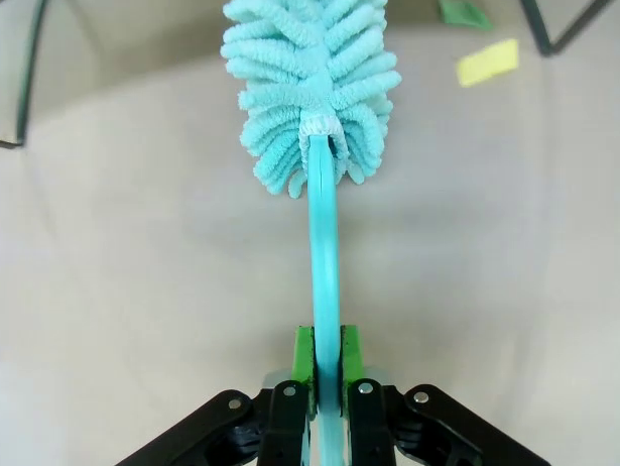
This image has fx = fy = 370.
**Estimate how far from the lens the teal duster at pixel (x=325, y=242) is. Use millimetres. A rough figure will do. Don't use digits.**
One hundred twenty-five millimetres

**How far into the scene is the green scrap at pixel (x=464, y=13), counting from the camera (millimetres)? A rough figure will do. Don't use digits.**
One hundred seventy-six millimetres

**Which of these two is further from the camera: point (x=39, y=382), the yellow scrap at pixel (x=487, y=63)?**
Point (x=39, y=382)

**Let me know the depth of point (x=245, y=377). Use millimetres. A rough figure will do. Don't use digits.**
Two hundred seven millimetres

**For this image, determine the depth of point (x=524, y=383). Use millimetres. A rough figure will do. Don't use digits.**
One hundred seventy-three millimetres

